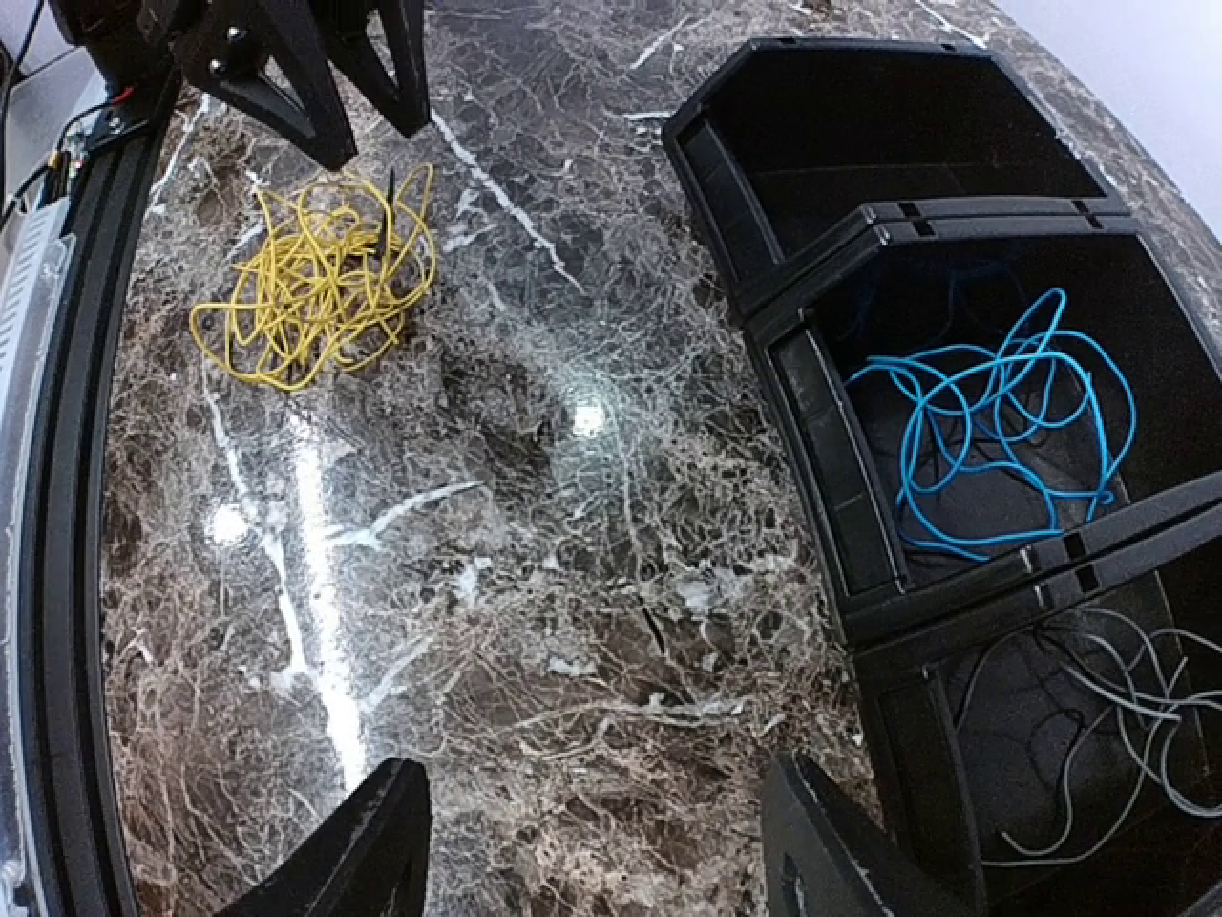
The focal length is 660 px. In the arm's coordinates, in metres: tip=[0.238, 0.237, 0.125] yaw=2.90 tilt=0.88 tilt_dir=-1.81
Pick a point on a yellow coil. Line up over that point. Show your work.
Yellow coil: at (319, 300)
Spot straight below the gripper: (598, 768)
Offset right in the picture: about -0.128 m
Offset up in the picture: about 0.195 m
Picture right, in the arm's axes = (cos(yaw), sin(yaw)) = (cos(2.90), sin(2.90)) = (-0.971, 0.239)
Picture up, in the arm's axes = (-sin(yaw), cos(yaw)) = (-0.239, -0.971)
Move = offset right * picture right + offset up * picture up = -0.128 * (-0.971, 0.239) + 0.195 * (-0.239, -0.971) = (0.078, -0.220) m
New position = tip + move = (0.238, 0.237) + (0.078, -0.220) = (0.316, 0.017) m
Length of the move = sqrt(0.078^2 + (-0.220)^2) = 0.233 m
Lined up already (within 0.02 m)? 0.233 >= 0.02, so no
